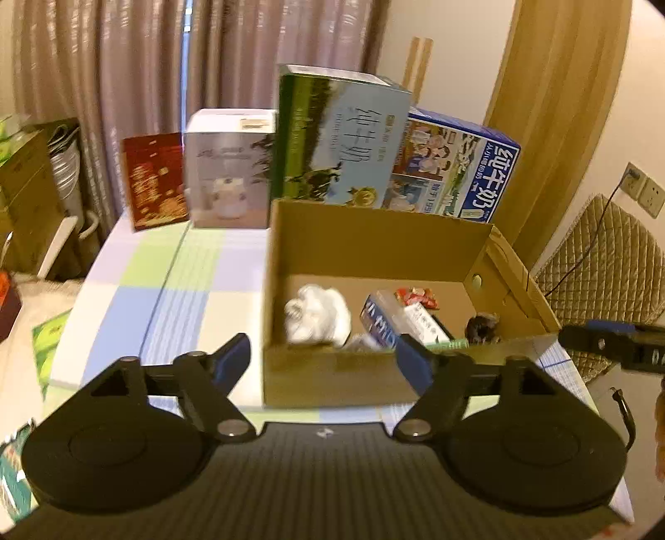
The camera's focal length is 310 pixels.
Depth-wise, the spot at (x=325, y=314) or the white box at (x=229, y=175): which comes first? The spot at (x=325, y=314).
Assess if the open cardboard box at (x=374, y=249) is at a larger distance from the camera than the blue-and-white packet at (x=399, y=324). Yes.
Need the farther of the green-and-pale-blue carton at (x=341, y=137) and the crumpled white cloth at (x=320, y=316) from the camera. The green-and-pale-blue carton.
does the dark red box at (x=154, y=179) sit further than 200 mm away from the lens Yes.
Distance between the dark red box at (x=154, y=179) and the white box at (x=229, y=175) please 130 mm.
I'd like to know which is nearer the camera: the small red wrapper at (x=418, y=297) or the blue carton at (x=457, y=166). The small red wrapper.
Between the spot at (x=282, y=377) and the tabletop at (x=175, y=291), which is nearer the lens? The spot at (x=282, y=377).
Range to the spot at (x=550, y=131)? 610 mm.
